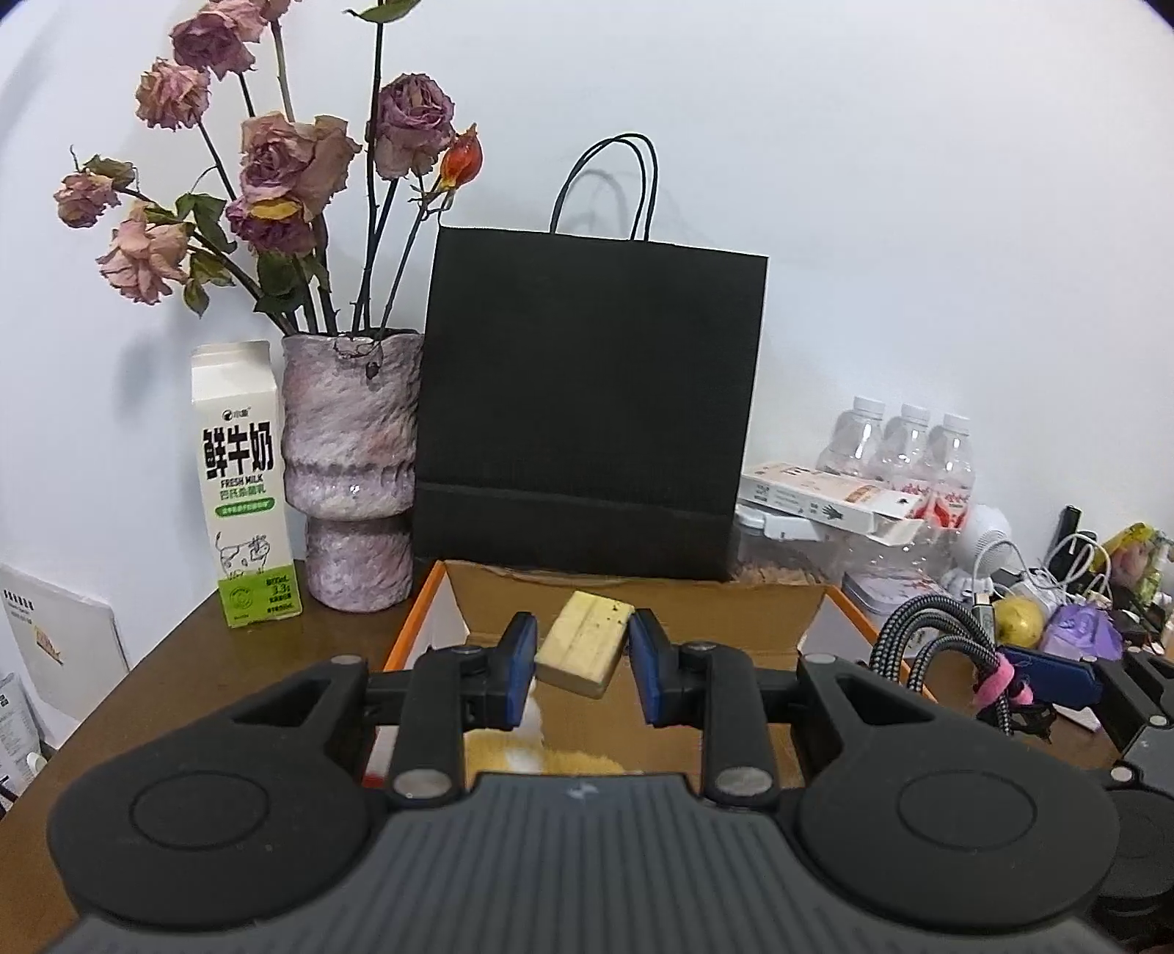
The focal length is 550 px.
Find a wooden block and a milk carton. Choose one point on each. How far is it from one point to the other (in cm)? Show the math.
Wooden block: pixel (577, 657), depth ≈ 14.2 cm
Milk carton: pixel (234, 389), depth ≈ 35.5 cm
Gap across the image ≈ 29.4 cm
Depth gap = 35.5 - 14.2 = 21.3 cm
Distance = √(gap across the image² + depth gap²) = √(29.4² + 21.3²) = 36.3 cm
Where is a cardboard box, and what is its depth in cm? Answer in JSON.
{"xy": [467, 601], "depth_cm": 42.5}
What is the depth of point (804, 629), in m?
0.45
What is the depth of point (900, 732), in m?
0.06
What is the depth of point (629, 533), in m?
0.43
